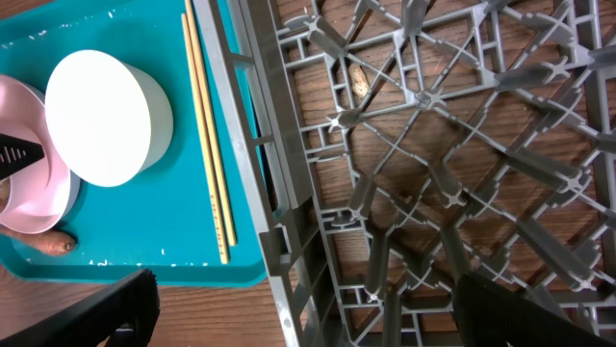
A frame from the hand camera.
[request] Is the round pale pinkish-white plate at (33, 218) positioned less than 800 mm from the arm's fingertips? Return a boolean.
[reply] true
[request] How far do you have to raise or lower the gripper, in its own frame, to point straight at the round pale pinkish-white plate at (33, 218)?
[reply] down: 140 mm
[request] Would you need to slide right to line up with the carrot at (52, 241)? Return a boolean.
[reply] false
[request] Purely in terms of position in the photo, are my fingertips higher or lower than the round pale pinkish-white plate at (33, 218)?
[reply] lower
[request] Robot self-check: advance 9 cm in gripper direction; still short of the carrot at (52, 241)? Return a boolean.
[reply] true
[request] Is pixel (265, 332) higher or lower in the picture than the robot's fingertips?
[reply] lower
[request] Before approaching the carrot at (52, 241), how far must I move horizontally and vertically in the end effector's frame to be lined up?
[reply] left: 302 mm / down: 156 mm
